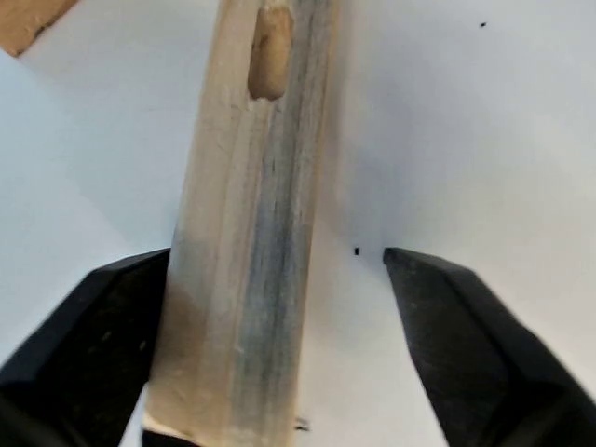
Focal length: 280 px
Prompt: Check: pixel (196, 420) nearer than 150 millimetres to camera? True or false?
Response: True

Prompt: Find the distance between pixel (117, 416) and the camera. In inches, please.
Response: 2.5

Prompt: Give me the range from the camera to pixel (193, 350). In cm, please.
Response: 7.4

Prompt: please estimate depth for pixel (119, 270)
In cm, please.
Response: 6.7

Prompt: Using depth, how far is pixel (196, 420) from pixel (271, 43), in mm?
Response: 112

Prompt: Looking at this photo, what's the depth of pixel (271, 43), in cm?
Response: 9.1

